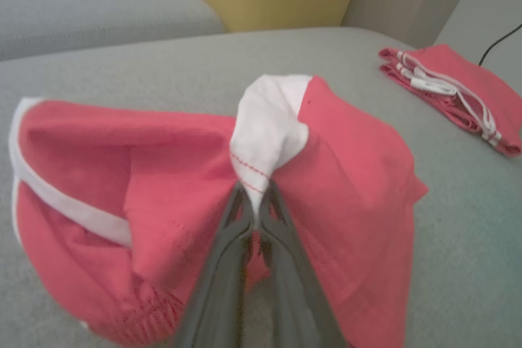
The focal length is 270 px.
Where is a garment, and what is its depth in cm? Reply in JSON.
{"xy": [127, 174], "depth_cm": 12.3}
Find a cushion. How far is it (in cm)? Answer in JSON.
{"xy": [498, 211], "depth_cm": 23.4}
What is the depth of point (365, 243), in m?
0.11
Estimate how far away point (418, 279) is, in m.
0.17
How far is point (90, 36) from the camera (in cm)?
41.4
